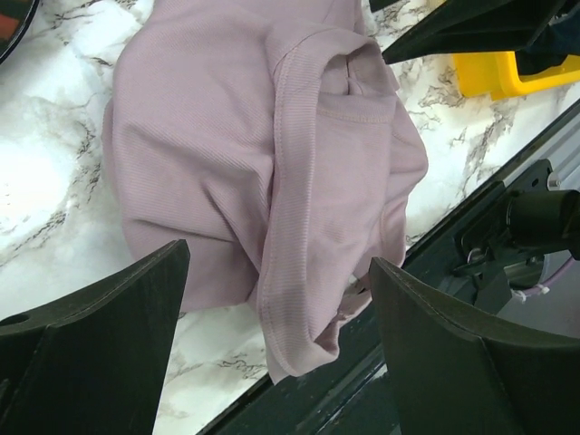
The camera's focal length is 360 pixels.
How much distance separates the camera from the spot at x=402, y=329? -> 10.8 cm
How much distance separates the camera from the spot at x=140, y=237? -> 19.1 cm
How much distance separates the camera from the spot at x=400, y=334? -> 11.2 cm
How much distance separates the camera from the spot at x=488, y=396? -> 6.1 cm
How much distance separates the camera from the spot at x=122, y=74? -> 18.7 cm
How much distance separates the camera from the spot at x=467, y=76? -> 36.2 cm
